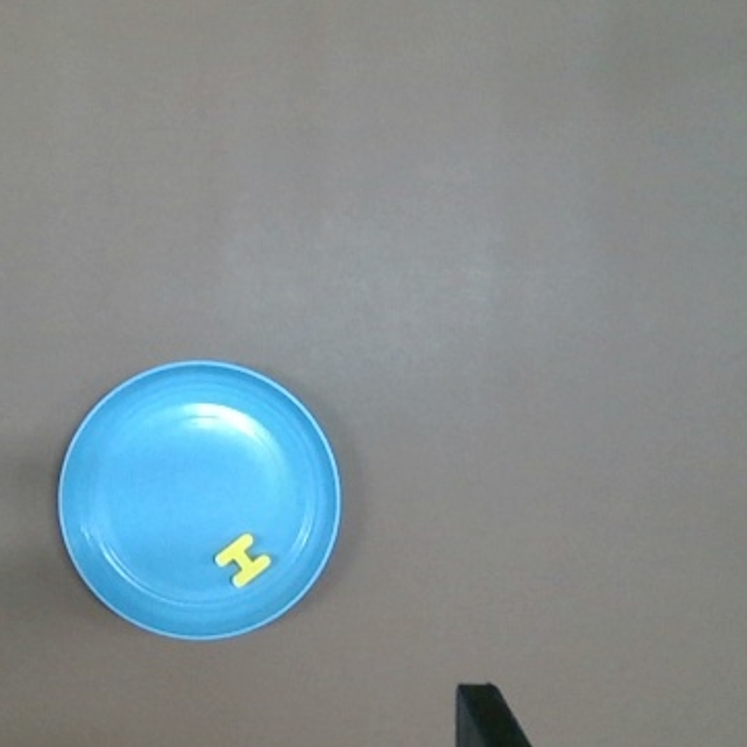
Right now, the blue plate located at column 178, row 476 is 418 mm from the gripper tips.
